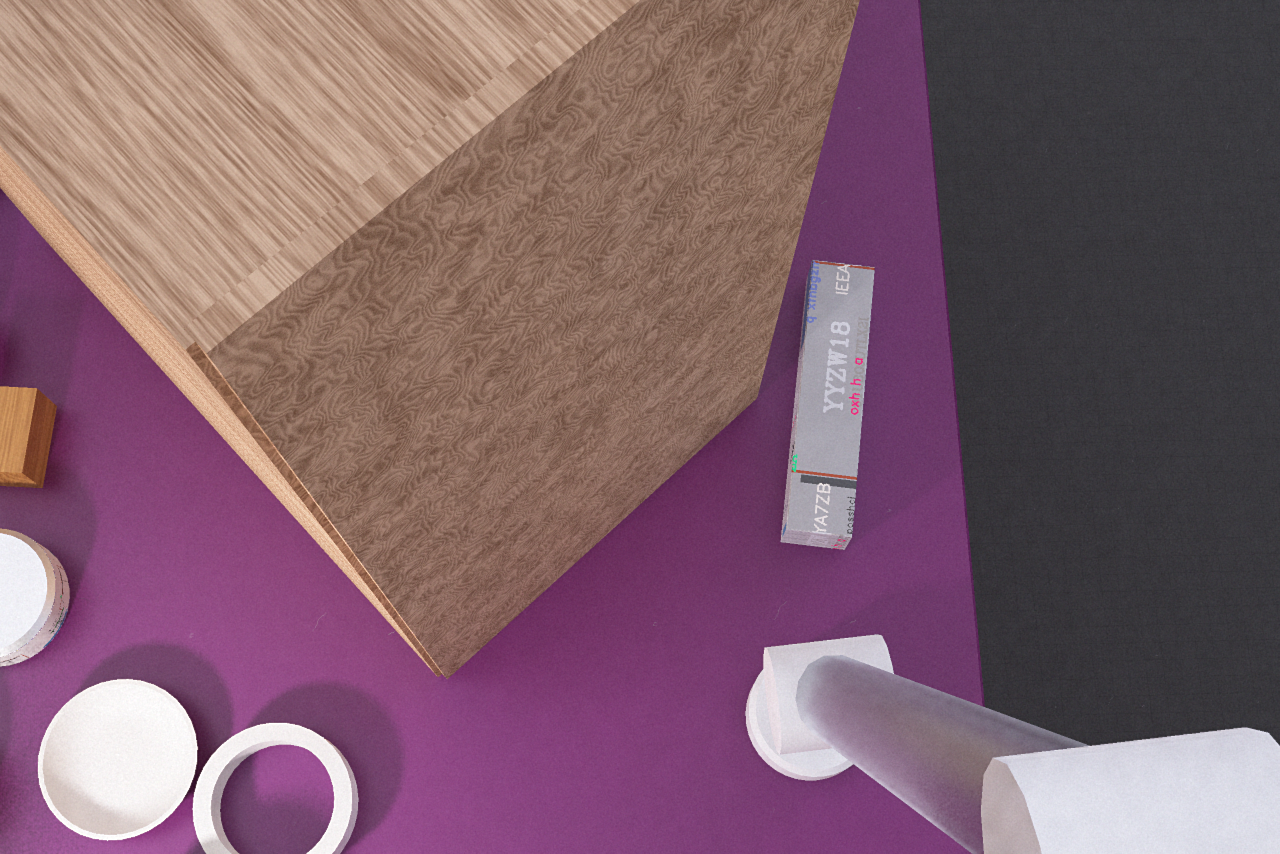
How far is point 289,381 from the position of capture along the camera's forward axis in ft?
1.582

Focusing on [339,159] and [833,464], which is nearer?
[339,159]

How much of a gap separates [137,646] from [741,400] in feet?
1.396

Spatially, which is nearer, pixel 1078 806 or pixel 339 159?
pixel 1078 806

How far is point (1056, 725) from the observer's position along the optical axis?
183.2 centimetres

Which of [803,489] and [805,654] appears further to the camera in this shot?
[803,489]

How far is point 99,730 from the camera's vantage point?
0.998 metres

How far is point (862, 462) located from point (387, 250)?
643 mm

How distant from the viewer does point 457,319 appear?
54.7 cm

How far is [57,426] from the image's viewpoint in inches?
41.82

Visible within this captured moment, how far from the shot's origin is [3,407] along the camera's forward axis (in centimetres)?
102.6

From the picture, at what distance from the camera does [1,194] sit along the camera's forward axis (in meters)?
1.113

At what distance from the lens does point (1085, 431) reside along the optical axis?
1.941 metres

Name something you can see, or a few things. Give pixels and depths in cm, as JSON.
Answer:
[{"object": "box", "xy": [828, 406], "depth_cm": 103.2}]

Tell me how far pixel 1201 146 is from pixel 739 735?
1373 millimetres

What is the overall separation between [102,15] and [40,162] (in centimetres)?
4.9

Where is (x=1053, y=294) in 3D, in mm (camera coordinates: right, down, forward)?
(526, -169, 1995)

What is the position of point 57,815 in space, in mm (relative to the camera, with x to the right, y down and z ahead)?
(-359, 239, 966)
